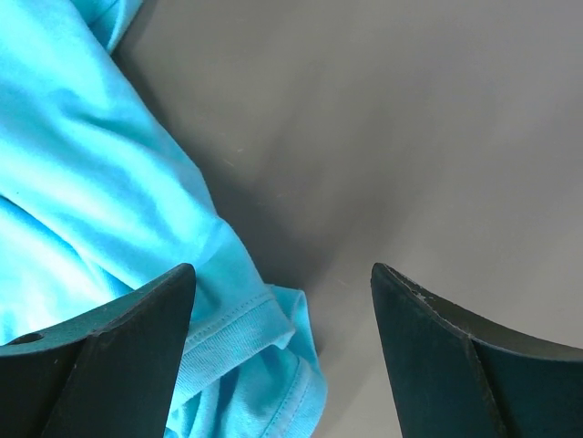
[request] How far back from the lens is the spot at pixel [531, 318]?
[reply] ~19.1 cm
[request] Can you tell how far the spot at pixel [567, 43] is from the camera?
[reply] ~15.8 cm
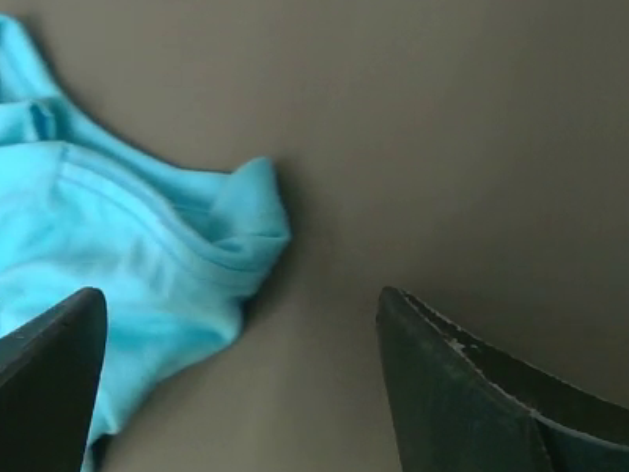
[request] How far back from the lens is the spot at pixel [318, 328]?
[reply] ~16.4 cm
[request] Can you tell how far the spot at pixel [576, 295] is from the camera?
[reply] ~13.4 cm
